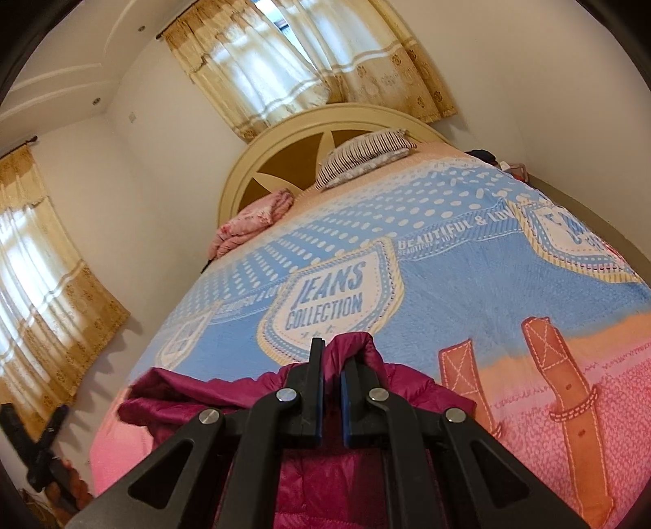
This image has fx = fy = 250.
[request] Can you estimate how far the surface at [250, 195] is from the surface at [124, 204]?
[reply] about 1.33 metres
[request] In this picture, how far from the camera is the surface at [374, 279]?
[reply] about 0.48 metres
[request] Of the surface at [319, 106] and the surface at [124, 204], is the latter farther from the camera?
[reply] yes
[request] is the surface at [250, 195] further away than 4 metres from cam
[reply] no
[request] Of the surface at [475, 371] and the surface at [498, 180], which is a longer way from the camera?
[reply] the surface at [498, 180]
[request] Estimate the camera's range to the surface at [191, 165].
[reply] about 1.78 metres
